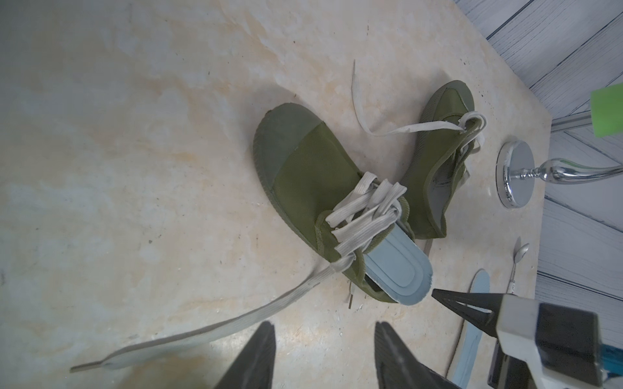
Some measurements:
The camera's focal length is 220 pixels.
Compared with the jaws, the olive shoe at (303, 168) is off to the left.
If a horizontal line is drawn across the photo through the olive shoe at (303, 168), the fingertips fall below it.
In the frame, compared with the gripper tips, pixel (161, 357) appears lower.
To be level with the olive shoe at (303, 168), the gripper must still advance 14 cm.
